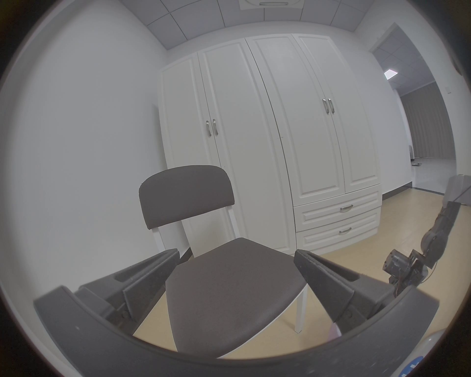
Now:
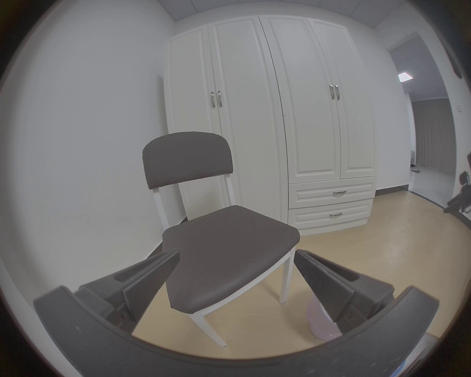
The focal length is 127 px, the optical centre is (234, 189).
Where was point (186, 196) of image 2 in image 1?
[188, 228]
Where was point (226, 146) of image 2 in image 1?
[225, 178]
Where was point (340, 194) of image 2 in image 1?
[347, 209]
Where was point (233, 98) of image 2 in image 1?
[228, 125]
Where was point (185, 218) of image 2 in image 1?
[189, 249]
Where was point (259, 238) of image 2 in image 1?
[268, 279]
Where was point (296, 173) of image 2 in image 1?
[300, 195]
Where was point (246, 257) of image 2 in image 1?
[256, 302]
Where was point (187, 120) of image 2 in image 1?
[184, 151]
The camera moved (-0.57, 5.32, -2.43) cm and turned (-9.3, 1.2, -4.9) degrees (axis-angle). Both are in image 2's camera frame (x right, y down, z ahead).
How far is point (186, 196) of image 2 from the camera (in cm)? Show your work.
In image 1: (188, 228)
Lens distortion: small
Corrected for the turn = (188, 228) rotated by (9.3, -1.2, 4.9) degrees = (184, 203)
Shift in y = 203 − 196 = 7 px, too small to triangulate
Depth by eye ≈ 94.1 cm
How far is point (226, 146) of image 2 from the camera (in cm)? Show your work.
In image 1: (225, 178)
Lens distortion: small
Corrected for the turn = (225, 178) rotated by (9.3, -1.2, 4.9) degrees = (224, 156)
Shift in y = 156 − 146 = 10 px
Pixels from centre = 156 − 189 = -33 px
Depth = (focal length × move down − pixels from centre × move ahead) / shift = (127 × 5.32 − (-33) × (-2.43)) / 10 = (675.64 − 80.19) / 10 = 595.45 / 10 = 59.5 cm
